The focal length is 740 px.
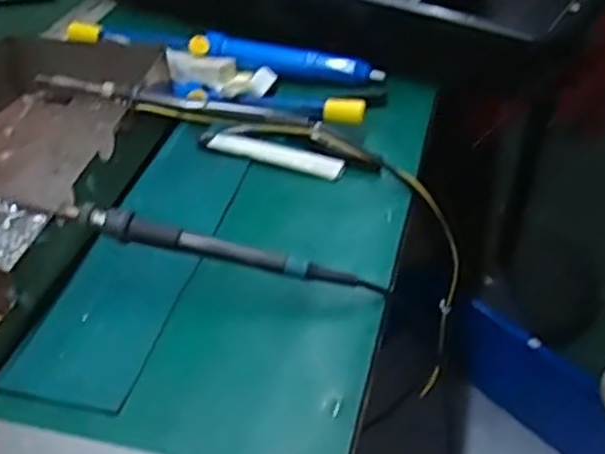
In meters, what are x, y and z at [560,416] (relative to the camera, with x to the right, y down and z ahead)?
(0.412, 0.303, 1.189)

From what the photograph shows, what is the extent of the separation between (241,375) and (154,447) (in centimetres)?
6.7

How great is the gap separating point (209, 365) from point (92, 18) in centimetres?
55.0

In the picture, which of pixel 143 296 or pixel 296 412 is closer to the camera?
pixel 296 412

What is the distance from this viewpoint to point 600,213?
169.6 cm

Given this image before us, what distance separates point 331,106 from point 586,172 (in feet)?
3.99

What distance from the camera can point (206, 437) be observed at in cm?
41.6

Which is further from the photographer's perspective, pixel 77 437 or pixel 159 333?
pixel 159 333

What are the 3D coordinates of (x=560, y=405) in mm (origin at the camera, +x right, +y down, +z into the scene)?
(407, 282, 1176)

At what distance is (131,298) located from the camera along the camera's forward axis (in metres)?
0.49

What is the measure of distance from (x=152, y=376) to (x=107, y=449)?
0.06m

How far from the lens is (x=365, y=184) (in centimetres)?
58.6

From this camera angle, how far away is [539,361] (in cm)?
117.2

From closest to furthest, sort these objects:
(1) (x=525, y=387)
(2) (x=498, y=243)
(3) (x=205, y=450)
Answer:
1. (3) (x=205, y=450)
2. (1) (x=525, y=387)
3. (2) (x=498, y=243)

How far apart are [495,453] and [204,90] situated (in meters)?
0.88

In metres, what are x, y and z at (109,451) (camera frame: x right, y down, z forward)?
(-0.105, 0.122, 0.401)

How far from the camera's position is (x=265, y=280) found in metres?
0.49

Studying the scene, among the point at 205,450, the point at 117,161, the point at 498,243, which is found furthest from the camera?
the point at 498,243

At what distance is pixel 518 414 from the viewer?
4.152 ft

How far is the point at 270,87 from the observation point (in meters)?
0.70

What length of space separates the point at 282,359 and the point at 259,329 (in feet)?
0.09

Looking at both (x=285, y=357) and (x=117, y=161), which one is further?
(x=117, y=161)

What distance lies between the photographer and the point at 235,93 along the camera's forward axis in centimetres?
65.6
